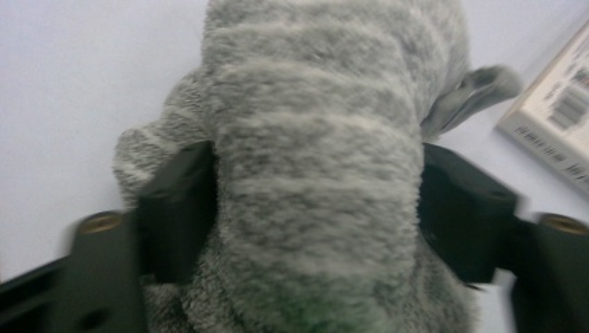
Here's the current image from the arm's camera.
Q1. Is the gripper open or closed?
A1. Open, around the grey item

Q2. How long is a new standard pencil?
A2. A new standard pencil is about 19 cm long.

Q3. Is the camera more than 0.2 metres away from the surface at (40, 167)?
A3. No

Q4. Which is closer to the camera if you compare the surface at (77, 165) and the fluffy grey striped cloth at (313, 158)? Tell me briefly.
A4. The fluffy grey striped cloth at (313, 158) is in front.

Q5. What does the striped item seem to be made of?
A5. It seems to be made of soft, fluffy fabric.

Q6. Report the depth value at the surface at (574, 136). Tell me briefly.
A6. Looks like 0.138 metres.

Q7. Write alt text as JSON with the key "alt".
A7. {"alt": "A fluffy grey striped item between two black gripper fingers on a pale surface, with part of a box at the right"}

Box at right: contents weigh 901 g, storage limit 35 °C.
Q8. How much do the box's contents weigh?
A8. 901 g

